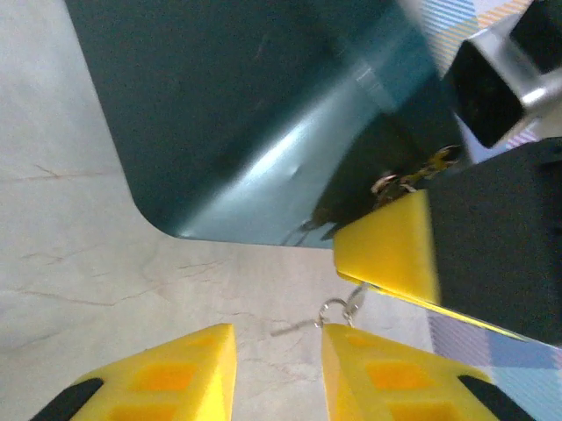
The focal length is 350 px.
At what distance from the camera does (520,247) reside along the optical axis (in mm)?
100

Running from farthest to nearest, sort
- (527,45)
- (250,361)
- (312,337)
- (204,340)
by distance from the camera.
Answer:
(312,337) > (250,361) > (527,45) > (204,340)

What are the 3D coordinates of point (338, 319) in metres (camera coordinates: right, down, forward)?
(0.052, 0.091, 0.289)

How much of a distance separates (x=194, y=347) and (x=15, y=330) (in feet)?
0.218

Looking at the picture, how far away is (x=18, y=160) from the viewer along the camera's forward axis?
112 millimetres

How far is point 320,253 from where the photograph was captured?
28.2 cm

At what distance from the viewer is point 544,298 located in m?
0.096

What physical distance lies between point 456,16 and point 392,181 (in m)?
0.682

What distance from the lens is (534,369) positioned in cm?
56.0

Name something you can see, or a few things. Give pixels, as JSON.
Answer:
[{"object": "small silvery ring", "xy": [337, 309]}]

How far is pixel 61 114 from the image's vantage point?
12.6 cm

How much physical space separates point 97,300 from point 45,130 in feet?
0.209

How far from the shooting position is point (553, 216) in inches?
4.06

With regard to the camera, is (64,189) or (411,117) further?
(64,189)

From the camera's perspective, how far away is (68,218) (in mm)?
122

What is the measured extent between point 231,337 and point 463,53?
15.1cm

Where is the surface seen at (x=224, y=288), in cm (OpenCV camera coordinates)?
(-2.7, 4.1, 18.2)

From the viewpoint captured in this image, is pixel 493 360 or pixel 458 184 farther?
pixel 493 360
